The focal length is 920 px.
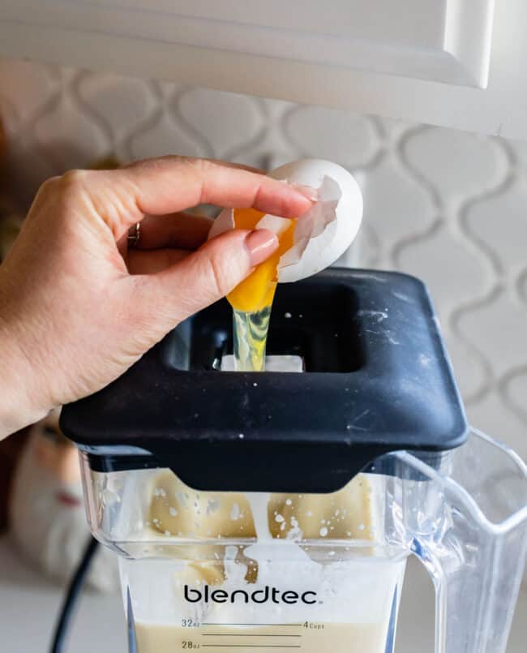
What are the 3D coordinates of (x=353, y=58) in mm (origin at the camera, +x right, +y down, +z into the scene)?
(44, -133, 459)

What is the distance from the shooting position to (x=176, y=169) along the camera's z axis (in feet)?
1.46

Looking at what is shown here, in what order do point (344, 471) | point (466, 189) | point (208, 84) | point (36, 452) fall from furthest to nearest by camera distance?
point (36, 452), point (466, 189), point (208, 84), point (344, 471)

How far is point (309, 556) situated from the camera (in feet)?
1.53

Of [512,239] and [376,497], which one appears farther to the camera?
[512,239]

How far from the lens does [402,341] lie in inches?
18.2

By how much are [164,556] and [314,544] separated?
0.25 feet

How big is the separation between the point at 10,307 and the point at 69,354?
0.12 ft

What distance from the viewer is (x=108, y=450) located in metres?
0.42

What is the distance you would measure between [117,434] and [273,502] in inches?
3.7

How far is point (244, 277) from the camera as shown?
443mm

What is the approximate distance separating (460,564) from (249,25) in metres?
0.28

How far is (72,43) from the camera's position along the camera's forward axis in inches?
20.5

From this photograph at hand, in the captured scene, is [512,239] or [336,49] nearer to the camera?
[336,49]

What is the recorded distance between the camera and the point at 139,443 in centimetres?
41

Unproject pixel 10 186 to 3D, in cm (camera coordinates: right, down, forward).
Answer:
(-21, -12, 78)

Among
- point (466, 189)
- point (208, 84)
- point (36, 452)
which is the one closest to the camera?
point (208, 84)

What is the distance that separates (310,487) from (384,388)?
57 mm

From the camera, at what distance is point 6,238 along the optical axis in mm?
779

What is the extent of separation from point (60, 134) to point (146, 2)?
282 millimetres

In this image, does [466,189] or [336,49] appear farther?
[466,189]

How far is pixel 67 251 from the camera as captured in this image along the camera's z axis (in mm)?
432

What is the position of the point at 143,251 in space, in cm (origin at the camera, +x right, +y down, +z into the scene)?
(-7, -4, 54)
